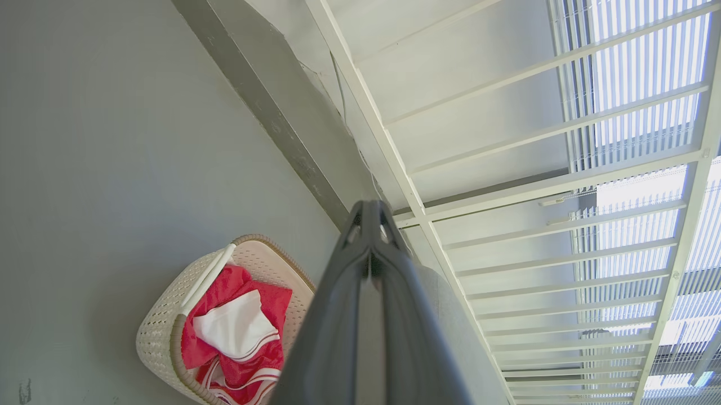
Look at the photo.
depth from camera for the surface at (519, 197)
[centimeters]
90.0 cm
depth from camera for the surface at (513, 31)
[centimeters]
76.7 cm
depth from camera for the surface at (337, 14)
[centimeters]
77.6 cm
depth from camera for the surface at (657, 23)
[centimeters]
59.8 cm
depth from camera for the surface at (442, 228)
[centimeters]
125.4 cm
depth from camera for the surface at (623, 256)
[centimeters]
100.8 cm
